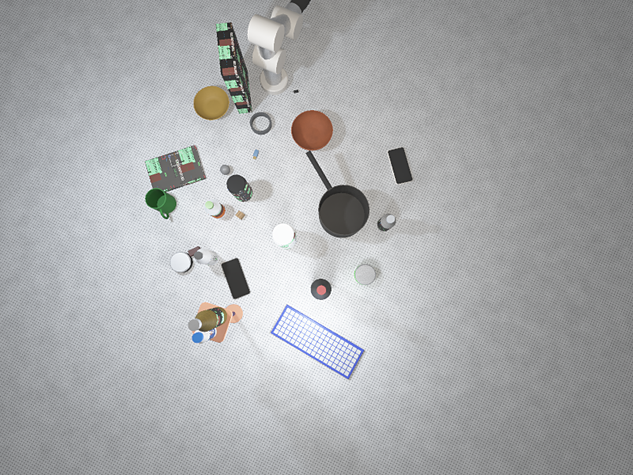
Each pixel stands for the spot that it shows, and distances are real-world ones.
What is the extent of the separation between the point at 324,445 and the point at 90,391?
946 millimetres

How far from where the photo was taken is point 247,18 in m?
1.620

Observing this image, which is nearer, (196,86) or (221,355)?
(221,355)

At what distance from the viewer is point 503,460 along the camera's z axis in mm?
1403

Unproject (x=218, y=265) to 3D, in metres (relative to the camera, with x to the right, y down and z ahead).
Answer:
(-0.403, 0.116, 1.491)

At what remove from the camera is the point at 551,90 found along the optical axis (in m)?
1.581

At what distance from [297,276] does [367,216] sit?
1.238 feet

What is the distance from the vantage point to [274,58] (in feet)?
4.473

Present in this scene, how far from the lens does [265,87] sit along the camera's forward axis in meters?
1.545

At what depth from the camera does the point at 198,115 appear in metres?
1.522

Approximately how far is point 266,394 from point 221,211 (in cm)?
74.9

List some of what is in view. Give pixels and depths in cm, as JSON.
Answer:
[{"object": "box", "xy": [233, 67], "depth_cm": 126.5}, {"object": "bottle", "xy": [206, 256], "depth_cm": 135.4}, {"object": "bowl", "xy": [312, 130], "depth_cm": 155.5}]

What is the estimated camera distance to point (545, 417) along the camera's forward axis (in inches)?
55.95

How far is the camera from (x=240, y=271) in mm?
1480

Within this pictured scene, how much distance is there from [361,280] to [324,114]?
0.704m

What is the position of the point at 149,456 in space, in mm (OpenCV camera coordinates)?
(-647, 850, 1404)
